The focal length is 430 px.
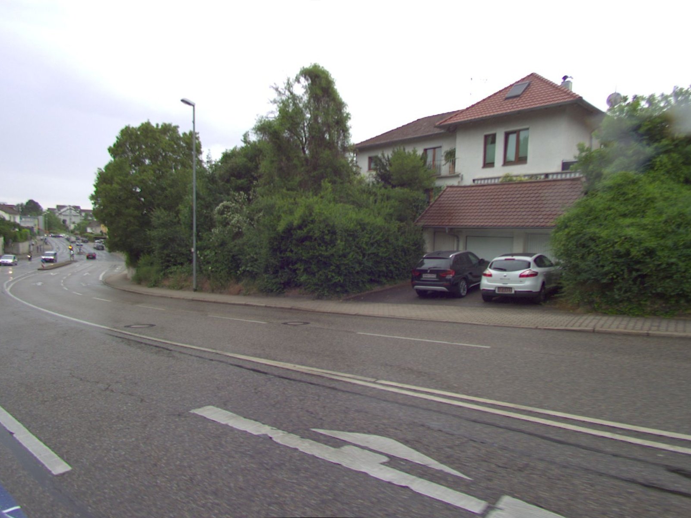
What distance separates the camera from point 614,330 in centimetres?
955

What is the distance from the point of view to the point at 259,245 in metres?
20.3

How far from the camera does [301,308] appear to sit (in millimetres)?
15067

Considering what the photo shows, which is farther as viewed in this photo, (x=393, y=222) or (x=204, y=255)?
(x=204, y=255)

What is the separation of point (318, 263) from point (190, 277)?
38.5 feet

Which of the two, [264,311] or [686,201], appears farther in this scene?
[264,311]

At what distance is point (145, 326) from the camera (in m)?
10.5

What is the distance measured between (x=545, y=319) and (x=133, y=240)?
3020cm

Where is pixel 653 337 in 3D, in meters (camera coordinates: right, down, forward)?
(5.99, 1.50, 8.83)

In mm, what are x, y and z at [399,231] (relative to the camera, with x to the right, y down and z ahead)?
(2292, -1159, 18873)

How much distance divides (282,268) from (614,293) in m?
12.1

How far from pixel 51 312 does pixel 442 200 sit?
52.9 ft

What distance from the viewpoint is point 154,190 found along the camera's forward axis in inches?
1337

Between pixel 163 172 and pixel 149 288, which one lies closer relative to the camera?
pixel 149 288

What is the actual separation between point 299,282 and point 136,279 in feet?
67.1

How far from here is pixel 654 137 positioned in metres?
13.2

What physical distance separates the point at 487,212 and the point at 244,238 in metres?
11.4

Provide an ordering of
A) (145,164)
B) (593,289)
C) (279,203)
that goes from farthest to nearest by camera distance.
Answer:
(145,164), (279,203), (593,289)

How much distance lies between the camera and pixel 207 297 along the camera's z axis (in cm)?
2025

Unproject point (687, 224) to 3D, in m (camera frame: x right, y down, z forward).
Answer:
(7.86, -0.78, 10.48)

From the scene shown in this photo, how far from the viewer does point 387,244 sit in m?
18.2

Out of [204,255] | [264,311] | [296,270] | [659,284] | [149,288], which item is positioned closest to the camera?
[659,284]

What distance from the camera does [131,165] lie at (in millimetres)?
36663
